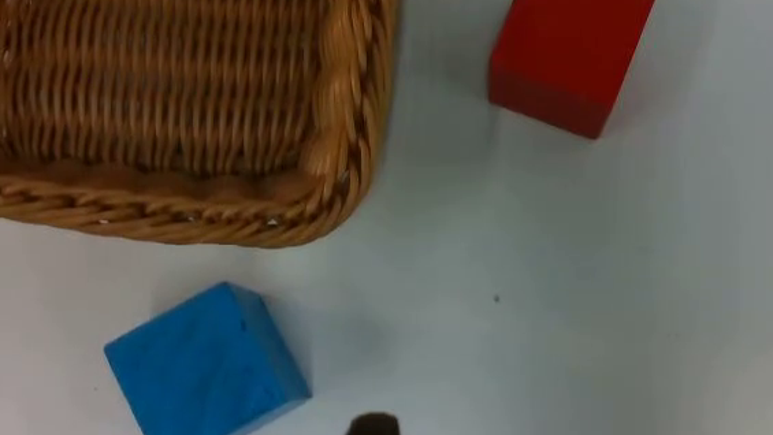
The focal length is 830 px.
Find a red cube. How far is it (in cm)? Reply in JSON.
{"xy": [569, 43], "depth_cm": 30.6}
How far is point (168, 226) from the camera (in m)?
0.286
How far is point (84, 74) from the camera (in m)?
0.347
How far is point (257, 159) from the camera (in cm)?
34.1
